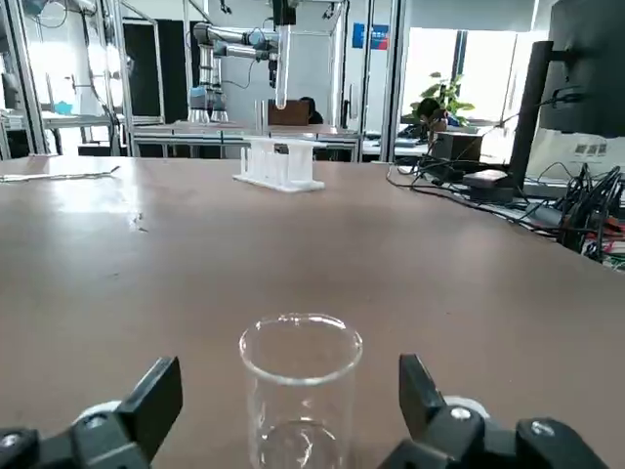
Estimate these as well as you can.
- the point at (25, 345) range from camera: 24 cm
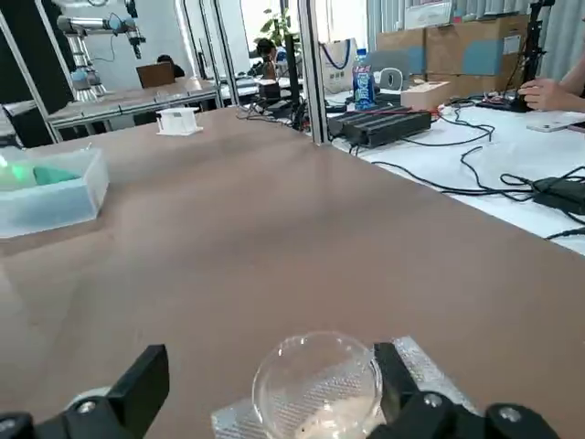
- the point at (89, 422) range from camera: 9 cm
